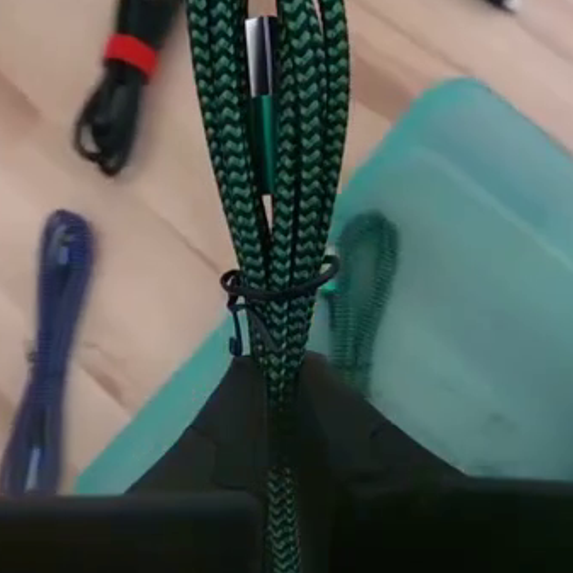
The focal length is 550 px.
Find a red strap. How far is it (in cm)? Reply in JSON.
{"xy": [126, 50], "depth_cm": 29.0}
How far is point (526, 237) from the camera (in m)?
0.279
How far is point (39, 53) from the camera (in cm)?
32.5
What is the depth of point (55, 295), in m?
0.298
